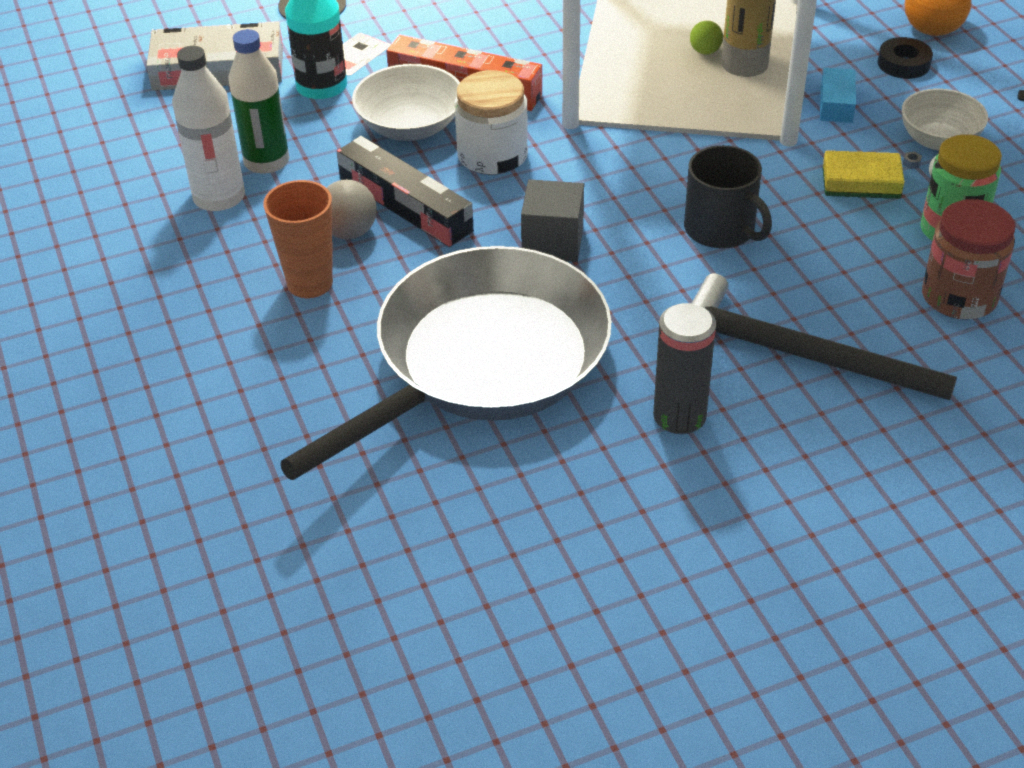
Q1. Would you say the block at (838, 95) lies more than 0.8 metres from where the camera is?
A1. yes

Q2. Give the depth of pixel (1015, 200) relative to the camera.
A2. 1.75 metres

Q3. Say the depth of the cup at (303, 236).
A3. 1.58 metres

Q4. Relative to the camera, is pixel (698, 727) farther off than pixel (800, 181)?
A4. no

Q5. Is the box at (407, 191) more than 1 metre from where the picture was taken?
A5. yes

